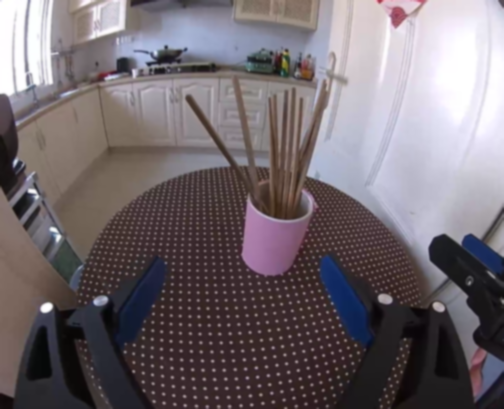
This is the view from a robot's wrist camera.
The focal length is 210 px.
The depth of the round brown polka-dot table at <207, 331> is 0.216 metres.
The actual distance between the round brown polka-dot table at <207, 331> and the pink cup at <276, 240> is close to 0.136 metres.
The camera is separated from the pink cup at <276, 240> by 0.244 metres.
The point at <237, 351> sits 0.201 metres from the camera.
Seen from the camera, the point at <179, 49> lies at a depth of 1.550 metres.
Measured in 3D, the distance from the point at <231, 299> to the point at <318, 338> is 0.121 metres.
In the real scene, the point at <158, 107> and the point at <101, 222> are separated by 1.097 metres, point to point.
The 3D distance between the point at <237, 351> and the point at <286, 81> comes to 1.805 metres.
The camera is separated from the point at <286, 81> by 1.542 metres.
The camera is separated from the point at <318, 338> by 0.219 metres.
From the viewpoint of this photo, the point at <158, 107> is 1.633 metres away.
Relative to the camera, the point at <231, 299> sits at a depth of 0.253 metres.
